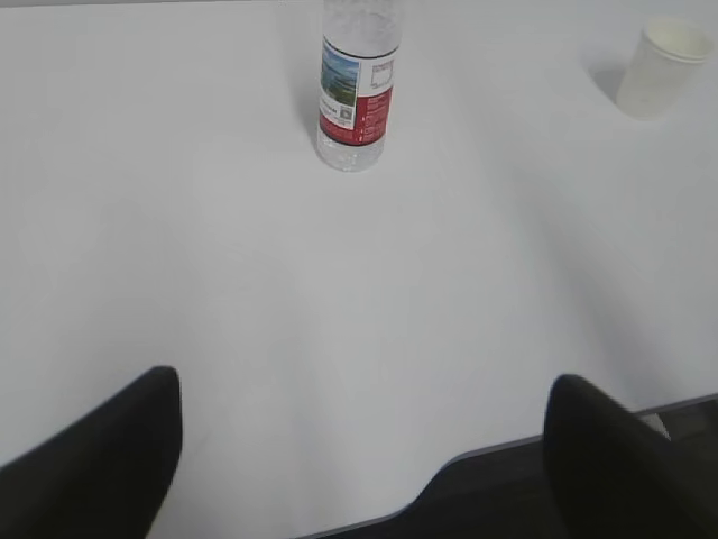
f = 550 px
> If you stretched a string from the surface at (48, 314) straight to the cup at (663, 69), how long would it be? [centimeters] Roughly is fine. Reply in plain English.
Measured point to point, the surface at (48, 314) and the cup at (663, 69) are 60cm apart.
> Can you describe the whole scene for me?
A clear plastic bottle with a red, white and blue label stands on a plain white table, with a pale cup off to the right. Two dark gripper fingers reach in from the bottom corners, and a dark area shows beyond the table's edge at the lower right.
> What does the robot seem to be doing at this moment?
Possibly approaching tabletop items; the exact task is unclear
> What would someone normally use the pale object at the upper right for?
Holding a drink
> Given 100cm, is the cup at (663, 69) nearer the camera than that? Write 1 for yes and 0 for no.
1
